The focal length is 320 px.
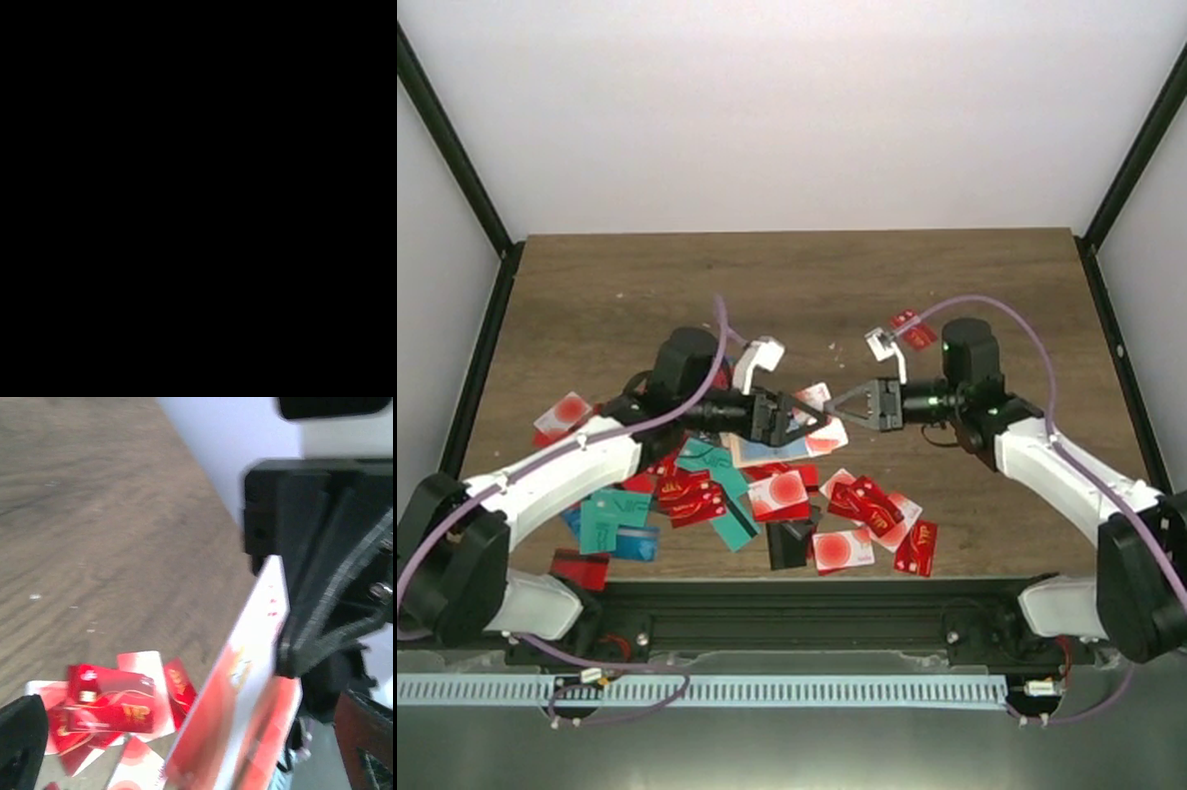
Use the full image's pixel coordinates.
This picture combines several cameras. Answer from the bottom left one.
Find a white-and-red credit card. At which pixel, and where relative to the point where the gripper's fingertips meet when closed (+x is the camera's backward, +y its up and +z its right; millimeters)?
(239, 701), offset (17, 10, 12)

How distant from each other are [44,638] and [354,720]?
0.811 feet

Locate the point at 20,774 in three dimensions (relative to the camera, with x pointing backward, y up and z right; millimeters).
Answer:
(-80, -47, -45)

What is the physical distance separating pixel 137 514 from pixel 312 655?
359 mm

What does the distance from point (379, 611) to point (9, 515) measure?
0.967ft

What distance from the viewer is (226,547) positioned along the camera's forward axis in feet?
1.862

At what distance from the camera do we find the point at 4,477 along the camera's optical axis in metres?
0.291

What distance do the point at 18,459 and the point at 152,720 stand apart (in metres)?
0.289

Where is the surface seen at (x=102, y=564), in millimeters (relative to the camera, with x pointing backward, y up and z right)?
(-341, 30, -101)

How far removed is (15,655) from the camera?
0.794 feet

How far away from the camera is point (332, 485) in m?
0.124

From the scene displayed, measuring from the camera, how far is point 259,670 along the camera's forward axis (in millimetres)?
85

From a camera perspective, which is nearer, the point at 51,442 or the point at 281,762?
the point at 51,442

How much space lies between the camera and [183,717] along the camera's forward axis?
1.142 feet

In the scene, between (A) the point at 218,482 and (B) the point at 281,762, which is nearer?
(B) the point at 281,762

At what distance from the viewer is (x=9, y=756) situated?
7.6 centimetres

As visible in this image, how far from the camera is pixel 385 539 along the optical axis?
107mm

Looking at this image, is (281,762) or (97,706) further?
(281,762)
